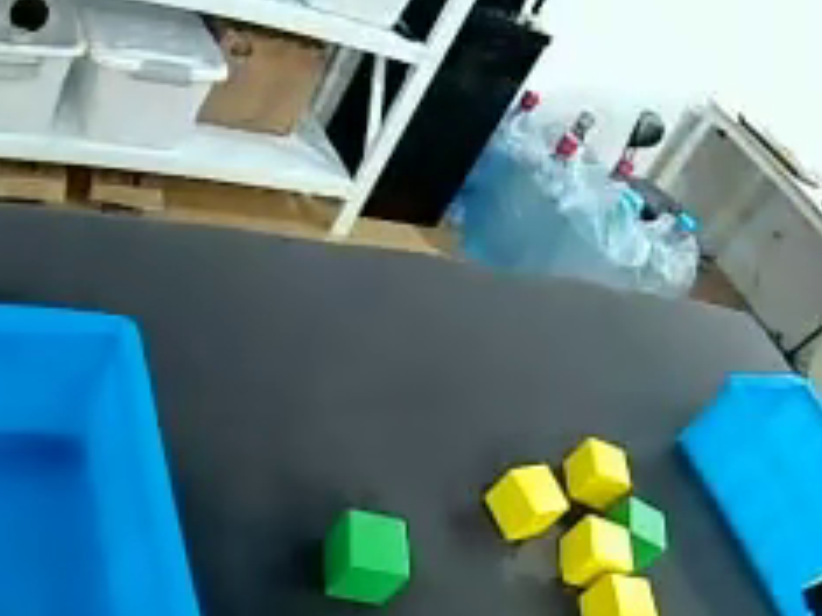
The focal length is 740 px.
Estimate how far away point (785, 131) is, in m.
2.50
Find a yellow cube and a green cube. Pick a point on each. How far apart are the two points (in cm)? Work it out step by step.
Yellow cube: pixel (522, 502), depth ~ 38.7 cm
Green cube: pixel (365, 554), depth ~ 31.6 cm
Difference across the image ~ 9.3 cm
Depth difference = 38.7 - 31.6 = 7.1 cm
Total distance = sqrt(difference across the image**2 + depth difference**2) = sqrt(9.3**2 + 7.1**2) = 11.7 cm
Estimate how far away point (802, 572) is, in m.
0.43
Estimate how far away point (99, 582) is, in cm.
28.5
